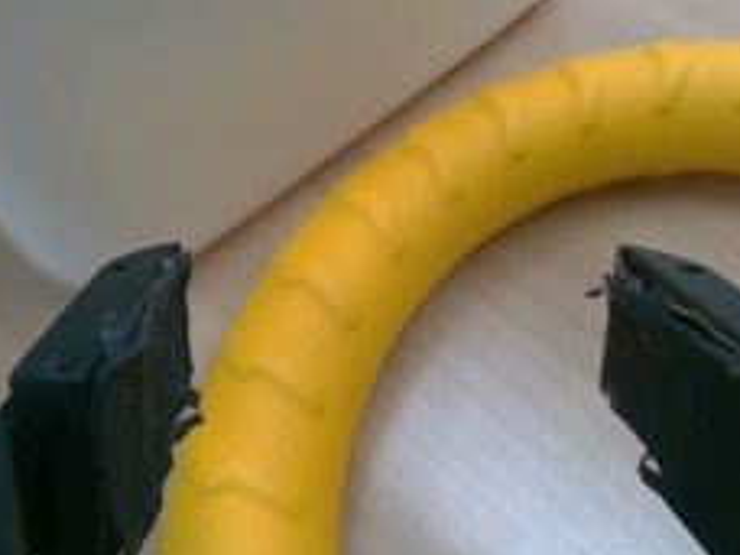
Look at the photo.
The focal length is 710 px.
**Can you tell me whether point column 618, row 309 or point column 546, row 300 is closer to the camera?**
I'd say point column 618, row 309.

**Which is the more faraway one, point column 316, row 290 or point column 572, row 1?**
I think point column 572, row 1.

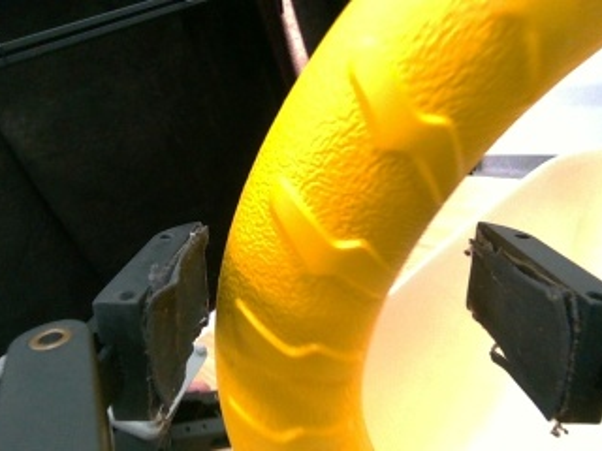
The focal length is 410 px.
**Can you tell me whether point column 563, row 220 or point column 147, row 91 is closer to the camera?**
I'd say point column 563, row 220.

